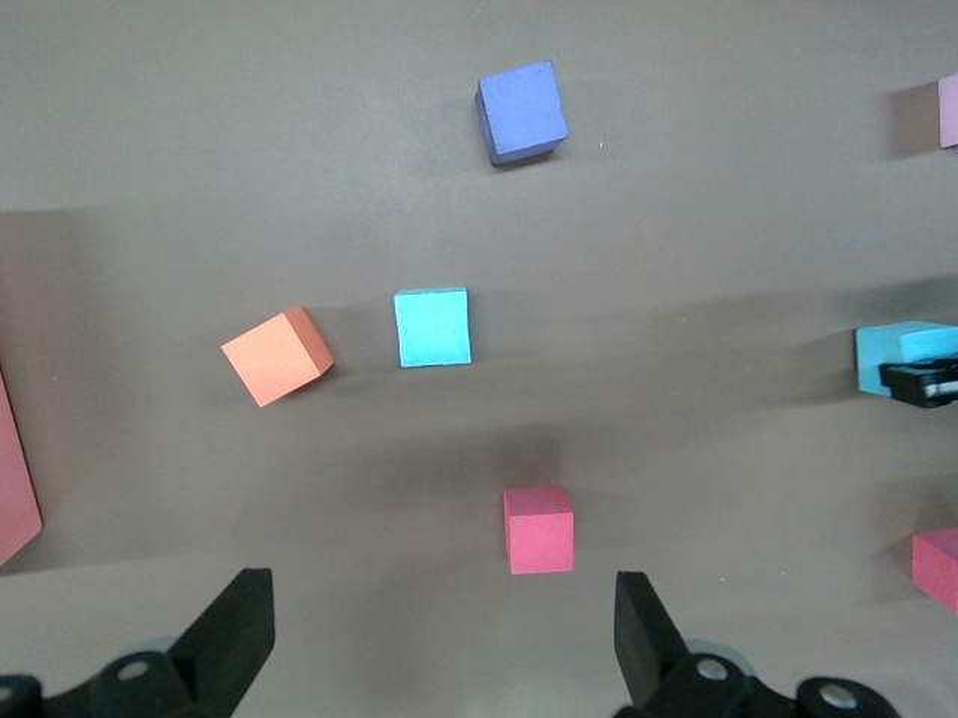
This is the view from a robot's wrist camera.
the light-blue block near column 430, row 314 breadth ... 5.8 centimetres
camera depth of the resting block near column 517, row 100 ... 44.6 centimetres
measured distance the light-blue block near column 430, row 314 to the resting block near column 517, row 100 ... 18.0 centimetres
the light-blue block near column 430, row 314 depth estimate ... 47.8 centimetres
